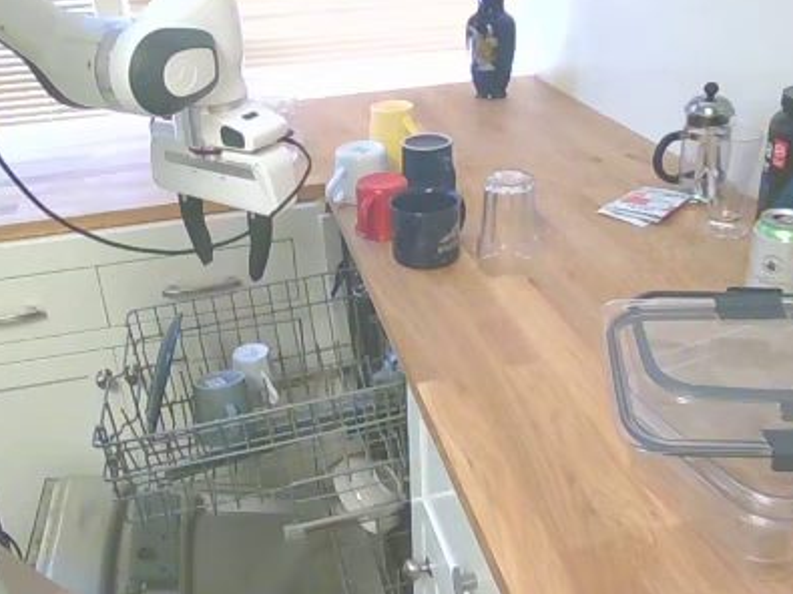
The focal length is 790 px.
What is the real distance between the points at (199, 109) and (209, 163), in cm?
7.9
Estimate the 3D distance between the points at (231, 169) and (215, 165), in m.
0.03
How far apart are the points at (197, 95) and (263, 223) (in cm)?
18.7
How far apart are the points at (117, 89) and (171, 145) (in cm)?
17.2
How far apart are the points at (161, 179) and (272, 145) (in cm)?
17.6
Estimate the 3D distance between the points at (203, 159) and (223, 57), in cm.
13.1
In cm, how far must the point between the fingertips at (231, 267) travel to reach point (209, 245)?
4.5
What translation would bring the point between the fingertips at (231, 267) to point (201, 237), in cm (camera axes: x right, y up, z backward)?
-3.8, 3.7, -0.3
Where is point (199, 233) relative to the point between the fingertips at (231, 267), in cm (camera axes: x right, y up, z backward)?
-4.0, 4.2, 0.1
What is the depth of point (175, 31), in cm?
77.1
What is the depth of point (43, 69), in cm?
79.4
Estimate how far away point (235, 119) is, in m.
0.86
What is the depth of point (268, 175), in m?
0.85
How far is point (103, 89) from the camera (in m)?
0.77
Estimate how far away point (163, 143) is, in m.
0.93
